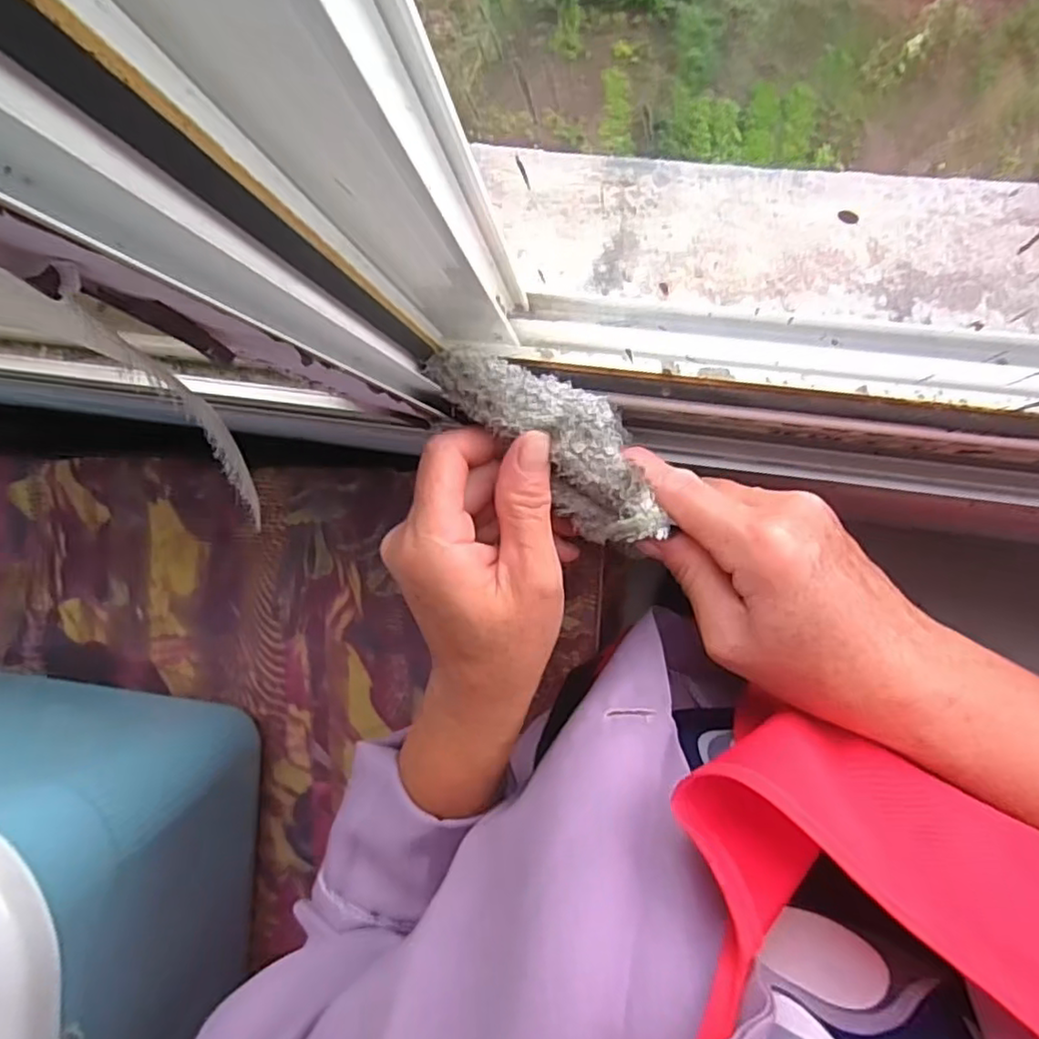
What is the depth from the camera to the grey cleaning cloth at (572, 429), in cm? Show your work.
Edges: (475, 349), (655, 540)
Real span across the view ≈ 10.3 cm
Span in the image = √((655 - 475)² + (540 - 349)²) = 262 px
Focal length ≈ 650 px
Depth = focal length × real span / span in the image = 650 × 10.3 / 262 = 25.6 cm
